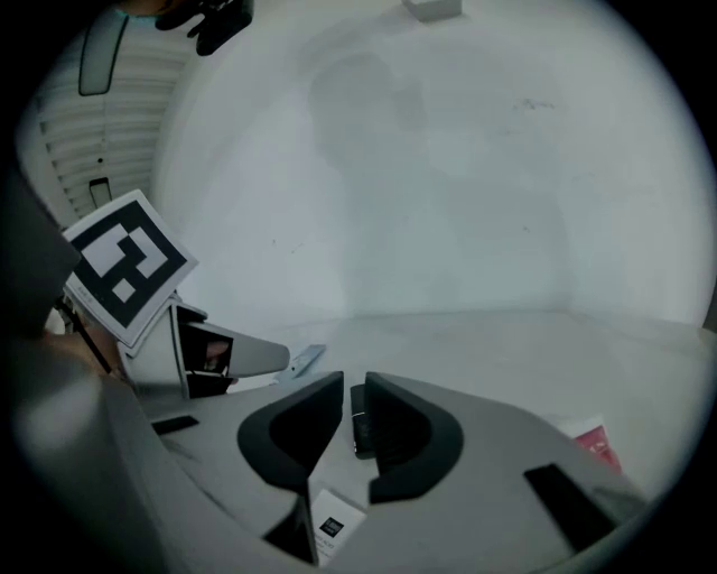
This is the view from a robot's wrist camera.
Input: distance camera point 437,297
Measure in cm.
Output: 26.4
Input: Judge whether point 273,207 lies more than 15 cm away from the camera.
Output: Yes
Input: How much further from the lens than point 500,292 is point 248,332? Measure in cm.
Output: 40.7
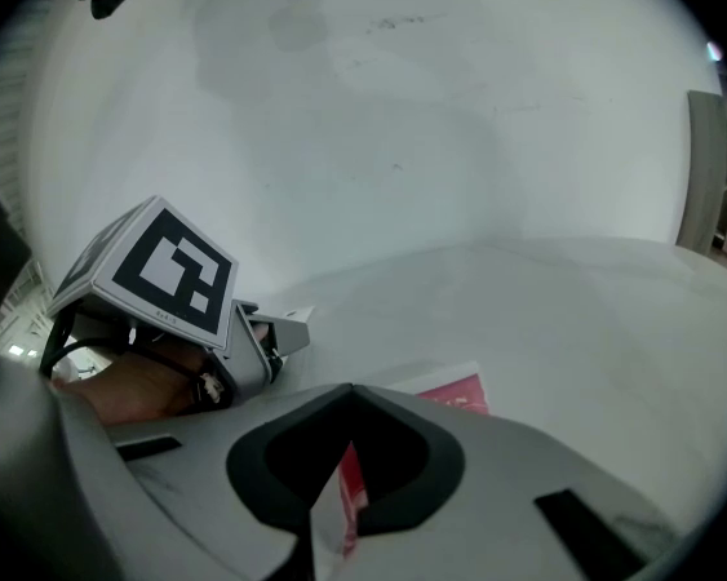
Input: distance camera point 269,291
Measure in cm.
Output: 34.3
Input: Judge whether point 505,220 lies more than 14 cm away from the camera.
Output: Yes
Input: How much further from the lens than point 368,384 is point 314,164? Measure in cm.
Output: 7.6
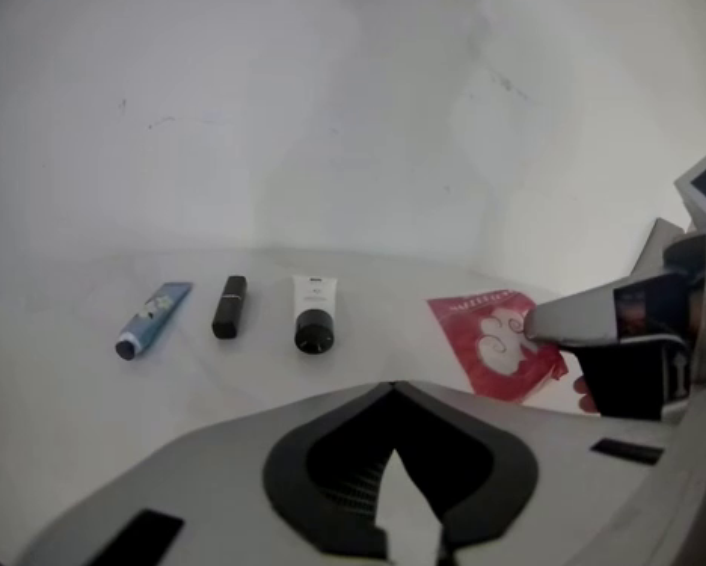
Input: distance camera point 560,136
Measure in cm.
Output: 26.6
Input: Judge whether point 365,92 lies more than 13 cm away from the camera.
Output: Yes
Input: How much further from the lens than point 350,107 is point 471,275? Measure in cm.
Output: 10.8
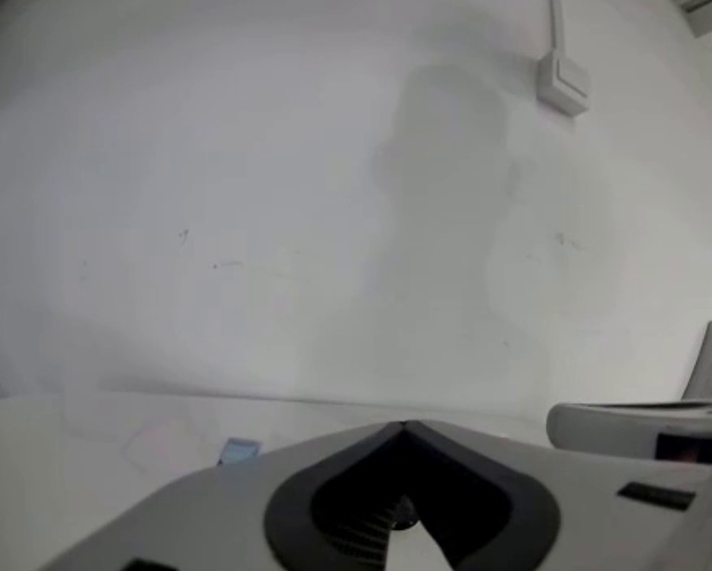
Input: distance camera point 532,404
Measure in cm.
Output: 34.0
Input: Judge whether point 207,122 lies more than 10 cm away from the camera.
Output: Yes
